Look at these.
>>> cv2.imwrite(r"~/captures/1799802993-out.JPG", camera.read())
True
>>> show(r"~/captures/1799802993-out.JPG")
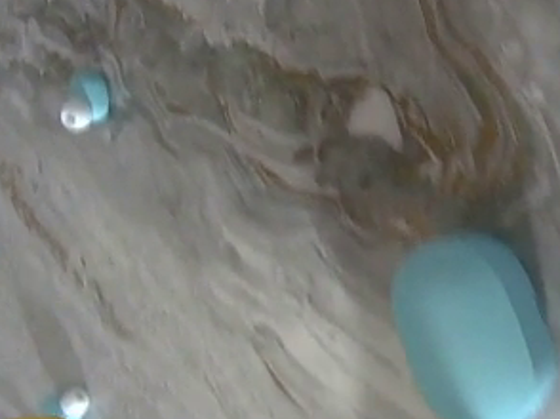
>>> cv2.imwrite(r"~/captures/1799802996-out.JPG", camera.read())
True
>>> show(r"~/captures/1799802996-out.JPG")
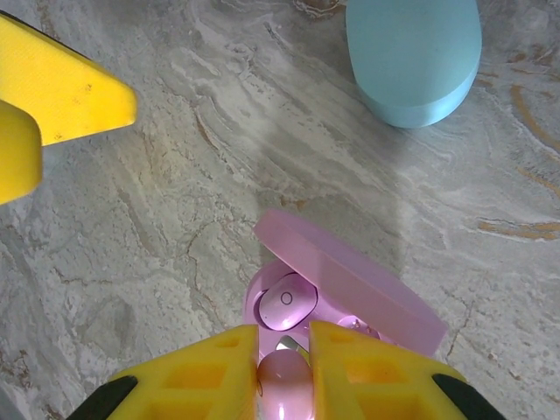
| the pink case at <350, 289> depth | 8.2 cm. |
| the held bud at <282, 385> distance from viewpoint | 8.1 cm. |
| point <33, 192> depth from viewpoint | 21.2 cm. |
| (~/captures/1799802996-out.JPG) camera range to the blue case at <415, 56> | 10.7 cm. |
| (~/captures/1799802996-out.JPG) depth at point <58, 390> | 17.7 cm. |
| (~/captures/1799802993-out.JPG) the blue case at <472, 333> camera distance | 20.8 cm. |
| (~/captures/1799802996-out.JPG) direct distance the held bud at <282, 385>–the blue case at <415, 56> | 10.3 cm. |
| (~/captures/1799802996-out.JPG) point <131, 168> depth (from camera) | 18.3 cm. |
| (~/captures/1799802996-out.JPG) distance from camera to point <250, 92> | 16.1 cm. |
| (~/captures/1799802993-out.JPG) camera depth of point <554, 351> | 21.9 cm. |
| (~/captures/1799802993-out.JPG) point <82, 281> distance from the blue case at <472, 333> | 21.4 cm. |
